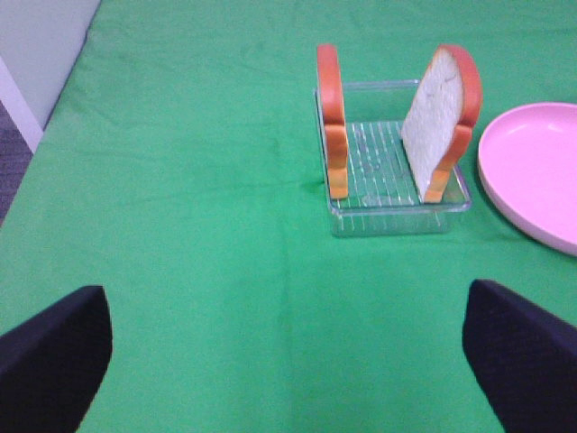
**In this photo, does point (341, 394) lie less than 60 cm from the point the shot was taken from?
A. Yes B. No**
A.

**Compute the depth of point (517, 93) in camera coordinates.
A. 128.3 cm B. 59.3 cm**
B.

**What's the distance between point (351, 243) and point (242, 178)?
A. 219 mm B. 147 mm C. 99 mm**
B.

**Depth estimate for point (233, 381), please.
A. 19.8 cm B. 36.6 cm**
B.

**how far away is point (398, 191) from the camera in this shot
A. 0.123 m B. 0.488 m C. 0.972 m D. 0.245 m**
B.

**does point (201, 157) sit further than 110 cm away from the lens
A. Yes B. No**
B.

